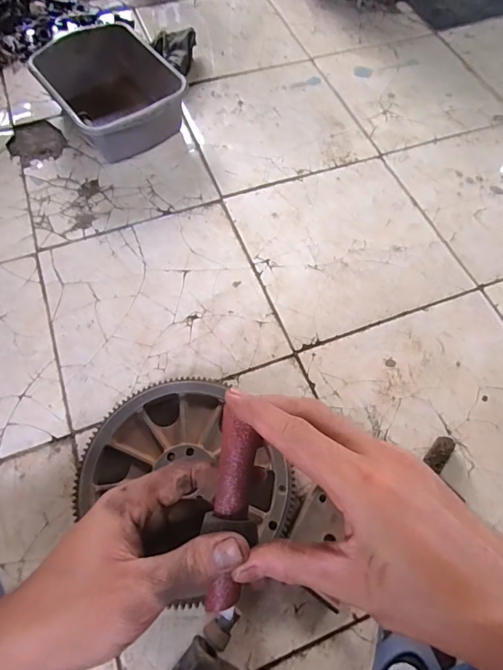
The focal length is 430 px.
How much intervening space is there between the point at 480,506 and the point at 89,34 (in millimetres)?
1311

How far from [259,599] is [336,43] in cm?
135.8

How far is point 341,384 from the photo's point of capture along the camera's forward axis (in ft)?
2.492

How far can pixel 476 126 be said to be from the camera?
1076mm

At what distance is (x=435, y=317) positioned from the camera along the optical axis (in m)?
0.823

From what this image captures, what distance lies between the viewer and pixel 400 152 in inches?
40.33

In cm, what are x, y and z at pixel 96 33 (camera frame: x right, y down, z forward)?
(-38.3, -74.6, 105.8)

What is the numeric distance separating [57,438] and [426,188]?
0.911 m

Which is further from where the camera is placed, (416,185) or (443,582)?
(416,185)

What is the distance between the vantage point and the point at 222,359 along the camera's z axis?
0.780 metres

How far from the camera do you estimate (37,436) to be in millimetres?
709

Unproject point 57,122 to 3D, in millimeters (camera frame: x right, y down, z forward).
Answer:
(-472, -519, 1045)

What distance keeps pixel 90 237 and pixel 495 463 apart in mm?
872

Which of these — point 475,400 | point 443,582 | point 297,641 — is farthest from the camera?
point 475,400

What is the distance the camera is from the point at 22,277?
85.2 centimetres

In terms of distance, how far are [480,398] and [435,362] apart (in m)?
0.096

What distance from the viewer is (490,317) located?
82.3 centimetres

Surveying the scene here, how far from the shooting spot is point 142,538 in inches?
8.78

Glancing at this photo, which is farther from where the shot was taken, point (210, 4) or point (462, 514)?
point (210, 4)

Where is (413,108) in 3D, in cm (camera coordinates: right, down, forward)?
(41.0, -57.3, 108.5)

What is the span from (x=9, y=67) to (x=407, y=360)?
1.227 meters

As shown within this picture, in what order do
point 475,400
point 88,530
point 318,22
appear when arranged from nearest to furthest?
1. point 88,530
2. point 475,400
3. point 318,22

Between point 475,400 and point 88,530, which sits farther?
point 475,400
